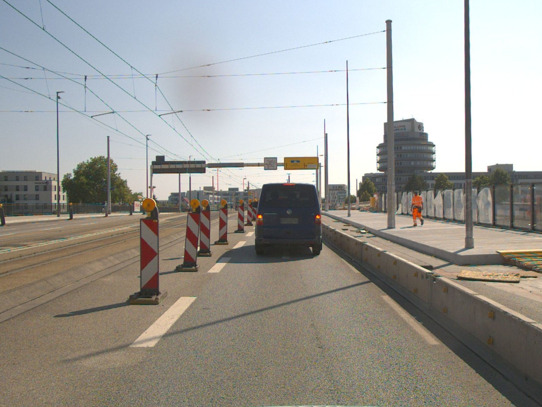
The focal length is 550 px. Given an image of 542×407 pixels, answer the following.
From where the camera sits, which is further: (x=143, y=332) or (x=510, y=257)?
(x=510, y=257)

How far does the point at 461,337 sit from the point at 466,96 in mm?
11056

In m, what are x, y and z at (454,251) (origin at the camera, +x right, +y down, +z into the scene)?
(5.03, 1.25, 14.98)

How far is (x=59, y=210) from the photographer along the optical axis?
58273mm

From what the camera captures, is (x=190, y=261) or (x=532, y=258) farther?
(x=532, y=258)

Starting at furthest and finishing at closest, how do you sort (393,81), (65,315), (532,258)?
(393,81) → (532,258) → (65,315)

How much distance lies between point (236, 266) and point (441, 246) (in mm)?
6795

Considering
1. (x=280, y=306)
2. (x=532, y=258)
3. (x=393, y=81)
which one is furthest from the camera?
(x=393, y=81)

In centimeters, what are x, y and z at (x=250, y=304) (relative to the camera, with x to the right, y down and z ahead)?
(-31, 142, 821)

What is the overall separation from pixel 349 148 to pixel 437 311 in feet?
126

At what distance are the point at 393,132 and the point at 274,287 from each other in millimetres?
18580

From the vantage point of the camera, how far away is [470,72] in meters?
15.7

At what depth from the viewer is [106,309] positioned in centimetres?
791

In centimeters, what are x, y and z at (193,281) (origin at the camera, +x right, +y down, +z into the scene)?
(-146, 140, 1054)

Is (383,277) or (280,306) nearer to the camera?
(280,306)

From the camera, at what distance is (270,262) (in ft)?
45.4

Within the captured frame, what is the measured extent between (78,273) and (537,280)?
9.19 metres

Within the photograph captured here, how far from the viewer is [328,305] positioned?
26.5 ft

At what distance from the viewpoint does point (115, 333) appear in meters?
6.41

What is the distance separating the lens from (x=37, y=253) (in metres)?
14.8

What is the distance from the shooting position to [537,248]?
572 inches

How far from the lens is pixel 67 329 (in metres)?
6.70

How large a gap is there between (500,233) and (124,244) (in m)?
13.5
